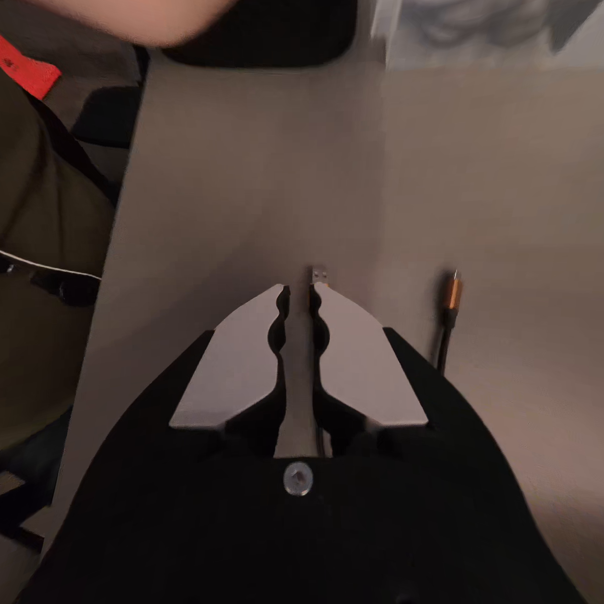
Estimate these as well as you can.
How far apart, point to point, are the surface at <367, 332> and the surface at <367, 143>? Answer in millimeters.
182 mm
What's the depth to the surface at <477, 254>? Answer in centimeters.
18.1 cm
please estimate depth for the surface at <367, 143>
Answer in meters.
0.206 m
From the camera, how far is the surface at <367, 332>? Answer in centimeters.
9.5 cm
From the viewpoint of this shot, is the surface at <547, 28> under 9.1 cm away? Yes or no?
No
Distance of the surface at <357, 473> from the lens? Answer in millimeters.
51 mm
